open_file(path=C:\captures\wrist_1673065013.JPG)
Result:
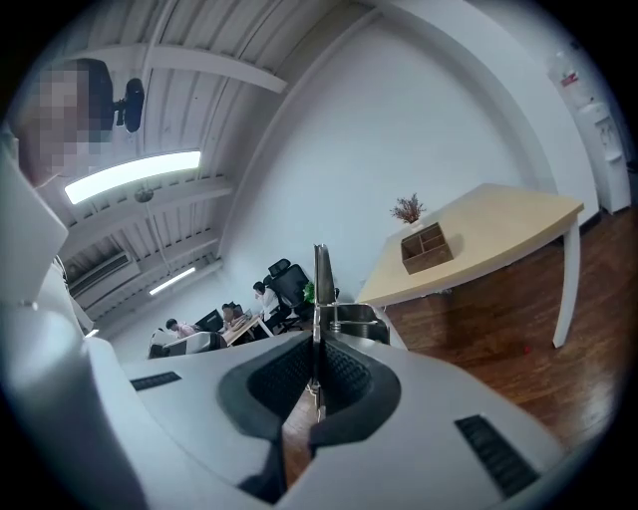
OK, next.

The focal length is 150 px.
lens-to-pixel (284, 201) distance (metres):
1.85
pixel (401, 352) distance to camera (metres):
0.07
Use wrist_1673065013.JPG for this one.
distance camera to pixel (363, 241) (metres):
1.54
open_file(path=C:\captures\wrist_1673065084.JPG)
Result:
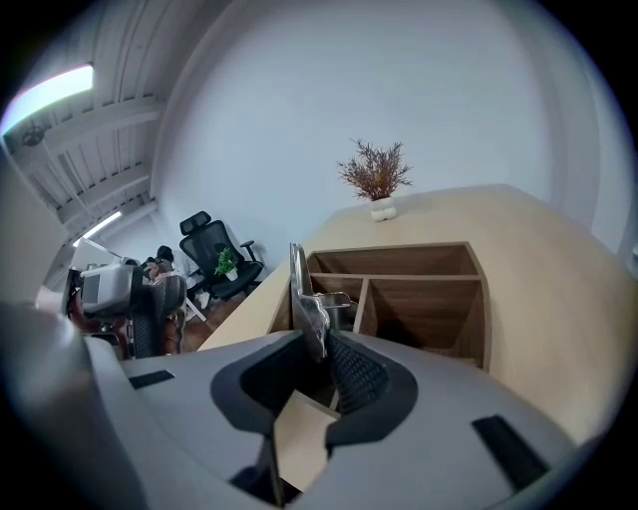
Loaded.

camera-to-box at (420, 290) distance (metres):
0.11
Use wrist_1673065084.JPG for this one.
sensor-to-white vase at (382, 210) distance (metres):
0.49
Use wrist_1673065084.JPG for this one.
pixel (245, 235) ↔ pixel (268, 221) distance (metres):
0.41
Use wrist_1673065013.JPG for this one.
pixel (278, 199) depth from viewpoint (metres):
1.89
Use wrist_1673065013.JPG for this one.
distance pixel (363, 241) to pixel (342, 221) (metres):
0.31
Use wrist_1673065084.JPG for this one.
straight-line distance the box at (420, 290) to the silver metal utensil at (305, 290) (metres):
0.10
